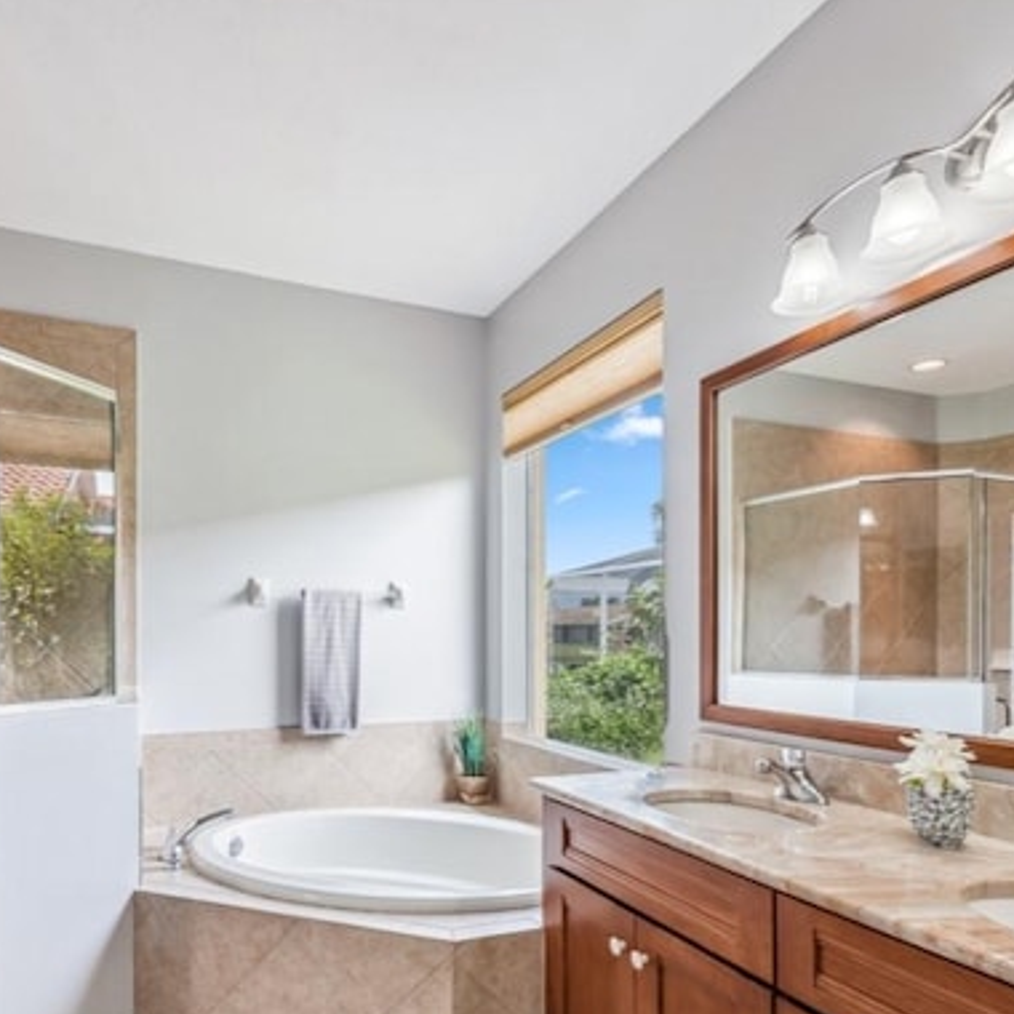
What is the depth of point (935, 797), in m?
1.33
